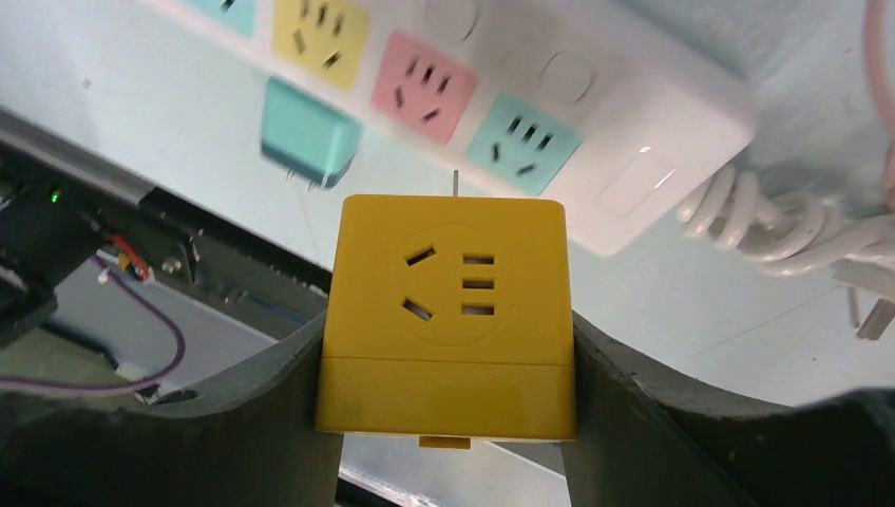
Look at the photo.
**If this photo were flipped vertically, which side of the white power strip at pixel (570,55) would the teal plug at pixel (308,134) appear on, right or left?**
Left.

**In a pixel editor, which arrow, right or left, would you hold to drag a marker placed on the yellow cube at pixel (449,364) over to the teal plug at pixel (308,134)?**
Left.

